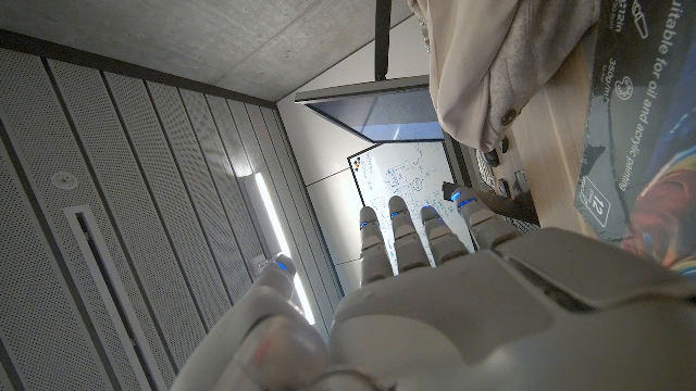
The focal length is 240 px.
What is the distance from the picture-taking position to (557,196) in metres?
0.354

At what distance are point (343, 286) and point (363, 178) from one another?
1.160 metres

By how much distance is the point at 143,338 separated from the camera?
107.7 cm

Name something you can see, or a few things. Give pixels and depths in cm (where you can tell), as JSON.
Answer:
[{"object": "sheets", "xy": [642, 130]}, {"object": "coat", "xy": [511, 65], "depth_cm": 19.1}]

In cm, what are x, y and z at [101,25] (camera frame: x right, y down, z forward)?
(-114.6, -77.6, 111.7)

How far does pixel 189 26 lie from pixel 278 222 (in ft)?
4.080

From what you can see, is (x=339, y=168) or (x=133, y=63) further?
(x=339, y=168)

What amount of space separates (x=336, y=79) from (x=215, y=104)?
3.581 ft

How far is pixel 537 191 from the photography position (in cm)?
44.3

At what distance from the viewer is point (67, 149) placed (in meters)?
1.049

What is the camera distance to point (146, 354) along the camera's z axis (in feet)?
3.516

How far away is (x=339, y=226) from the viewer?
8.385ft

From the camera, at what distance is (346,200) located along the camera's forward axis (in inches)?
97.98

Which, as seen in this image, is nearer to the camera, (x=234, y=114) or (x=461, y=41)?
(x=461, y=41)

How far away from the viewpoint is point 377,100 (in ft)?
2.032

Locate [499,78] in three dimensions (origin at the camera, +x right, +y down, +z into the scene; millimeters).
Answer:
(127, -100, 203)

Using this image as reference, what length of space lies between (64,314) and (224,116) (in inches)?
56.51

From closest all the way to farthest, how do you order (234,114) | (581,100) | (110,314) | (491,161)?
(581,100)
(491,161)
(110,314)
(234,114)
